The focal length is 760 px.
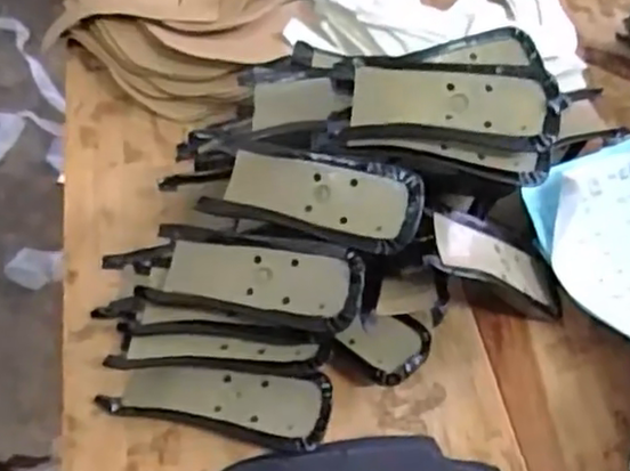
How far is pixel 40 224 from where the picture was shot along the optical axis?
4.378ft

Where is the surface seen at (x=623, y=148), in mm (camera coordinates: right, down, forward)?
(202, -57, 488)

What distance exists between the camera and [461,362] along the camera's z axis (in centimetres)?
43.4

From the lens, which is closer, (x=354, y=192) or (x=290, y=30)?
(x=354, y=192)

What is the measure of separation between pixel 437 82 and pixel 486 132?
0.037 meters

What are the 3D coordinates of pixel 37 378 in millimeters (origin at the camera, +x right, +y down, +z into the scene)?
(-415, 213, 1148)

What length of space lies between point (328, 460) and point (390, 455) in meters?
0.032

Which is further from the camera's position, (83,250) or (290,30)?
(290,30)

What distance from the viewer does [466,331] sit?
1.457 ft

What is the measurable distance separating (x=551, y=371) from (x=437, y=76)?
0.181 meters

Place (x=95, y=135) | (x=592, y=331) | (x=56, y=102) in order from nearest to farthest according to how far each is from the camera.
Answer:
(x=592, y=331) → (x=95, y=135) → (x=56, y=102)

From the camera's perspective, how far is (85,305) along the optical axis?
43.5 centimetres

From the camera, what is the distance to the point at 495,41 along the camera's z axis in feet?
1.412

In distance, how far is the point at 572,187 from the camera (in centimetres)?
43.3

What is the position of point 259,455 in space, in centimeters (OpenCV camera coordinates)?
(-2.8, 11.4, 39.5)

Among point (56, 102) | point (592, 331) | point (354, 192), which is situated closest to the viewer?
point (354, 192)

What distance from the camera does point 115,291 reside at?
1.442 feet

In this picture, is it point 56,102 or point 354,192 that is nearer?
point 354,192

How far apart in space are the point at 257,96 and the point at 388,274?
15.1 cm

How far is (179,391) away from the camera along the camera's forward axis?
0.403 metres

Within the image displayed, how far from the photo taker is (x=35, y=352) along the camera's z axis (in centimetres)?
115.8

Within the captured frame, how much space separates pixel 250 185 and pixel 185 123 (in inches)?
5.44

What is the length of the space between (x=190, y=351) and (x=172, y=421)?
37 millimetres
